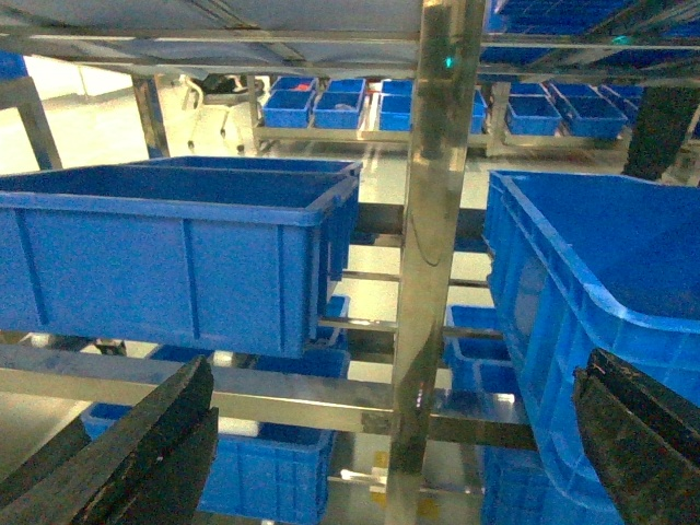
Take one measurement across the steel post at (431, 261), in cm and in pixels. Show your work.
Physical span ~ 3.9 cm
Opposite edges: (402, 259), (451, 264)
Apparent span = sqrt((451 - 402)**2 + (264 - 259)**2) = 49 px
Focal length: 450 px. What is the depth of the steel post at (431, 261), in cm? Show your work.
Depth = focal length * physical span / apparent span = 450 * 3.9 / 49 = 35.8 cm
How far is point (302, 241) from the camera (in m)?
0.453
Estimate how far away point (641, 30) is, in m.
0.523
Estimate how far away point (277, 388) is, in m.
0.463
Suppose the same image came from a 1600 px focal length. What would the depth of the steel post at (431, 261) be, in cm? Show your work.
Depth = focal length * physical span / apparent span = 1600 * 3.9 / 49 = 127.3 cm
